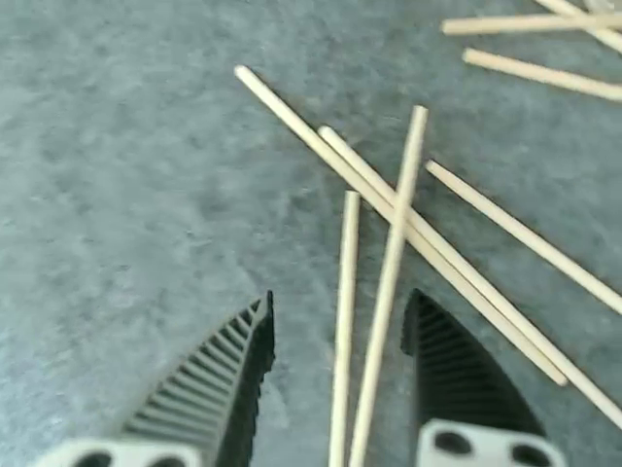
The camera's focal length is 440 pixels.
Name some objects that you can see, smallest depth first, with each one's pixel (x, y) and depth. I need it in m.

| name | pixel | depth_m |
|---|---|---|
| thin wooden stick | [583, 383] | 0.179 |
| thin wooden stick | [606, 295] | 0.182 |
| thin wooden stick | [486, 299] | 0.186 |
| thin wooden stick | [532, 22] | 0.188 |
| thin wooden stick | [506, 65] | 0.188 |
| thin wooden stick | [390, 269] | 0.189 |
| thin wooden stick | [350, 226] | 0.191 |
| thin wooden stick | [364, 180] | 0.191 |

